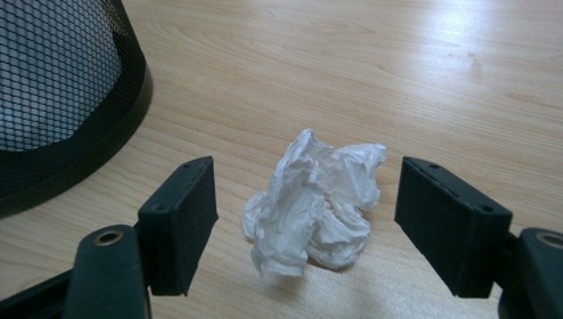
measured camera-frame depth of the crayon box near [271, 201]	can't see any crayon box
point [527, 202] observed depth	15 centimetres
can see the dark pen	no
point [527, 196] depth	15 centimetres
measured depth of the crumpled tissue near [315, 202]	13 centimetres
